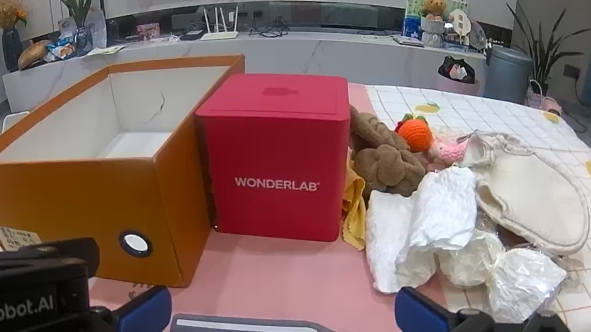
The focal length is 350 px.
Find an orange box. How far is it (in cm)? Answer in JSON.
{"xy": [105, 162], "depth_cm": 20.0}
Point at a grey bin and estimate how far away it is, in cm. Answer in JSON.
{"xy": [507, 75], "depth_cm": 144.8}
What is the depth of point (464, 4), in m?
1.617
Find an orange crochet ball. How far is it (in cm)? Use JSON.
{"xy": [416, 133], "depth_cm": 39.0}
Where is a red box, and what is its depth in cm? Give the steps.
Location: (278, 133)
Endpoints: (208, 152), (346, 159)
Span in the image = √((346 - 208)² + (159 - 152)²) = 138 px
True span ≈ 10.7 cm
Depth = focal length × true span / span in the image = 350 × 10.7 / 138 = 27.1 cm
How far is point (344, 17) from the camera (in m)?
1.777
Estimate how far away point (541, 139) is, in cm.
50.9
